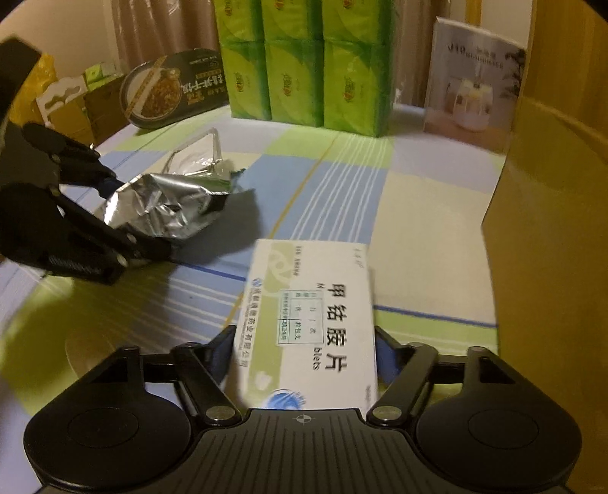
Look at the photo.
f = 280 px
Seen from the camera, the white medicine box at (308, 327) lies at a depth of 12.5 centimeters.
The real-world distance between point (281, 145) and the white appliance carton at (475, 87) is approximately 28.1 centimeters.
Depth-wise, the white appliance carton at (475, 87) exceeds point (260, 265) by 13.1 centimeters.
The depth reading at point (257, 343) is 12.0 centimeters.
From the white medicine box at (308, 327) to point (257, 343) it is 2.4 centimeters.
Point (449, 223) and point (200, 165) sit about 23.2 centimeters from each other.
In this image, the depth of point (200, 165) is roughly 24.0 centimeters.
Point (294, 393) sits 10.6 centimeters from the camera.
